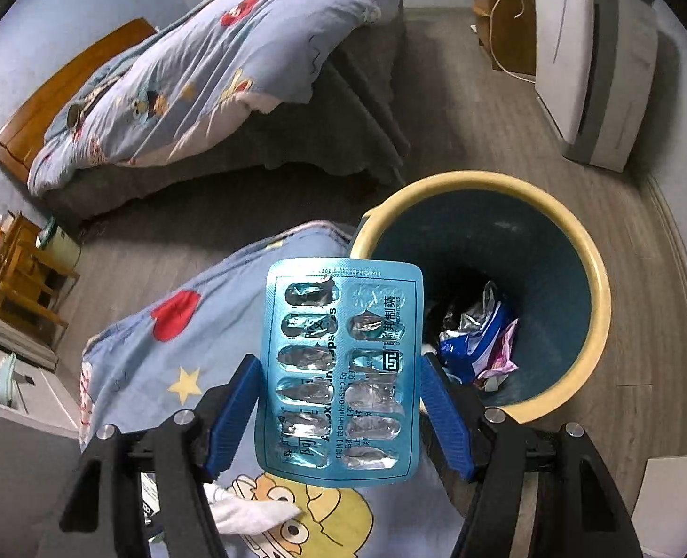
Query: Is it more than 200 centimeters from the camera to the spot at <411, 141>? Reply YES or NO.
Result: NO
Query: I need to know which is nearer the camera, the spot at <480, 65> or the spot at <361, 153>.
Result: The spot at <361, 153>
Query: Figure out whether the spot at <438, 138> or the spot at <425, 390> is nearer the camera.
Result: The spot at <425, 390>
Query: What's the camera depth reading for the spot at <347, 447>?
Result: Around 9.7 centimeters
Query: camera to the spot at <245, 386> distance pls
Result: Around 9.1 centimeters
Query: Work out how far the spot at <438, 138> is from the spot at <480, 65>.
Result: Around 71.2 centimeters
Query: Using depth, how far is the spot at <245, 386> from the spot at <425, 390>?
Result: Around 6.6 centimeters
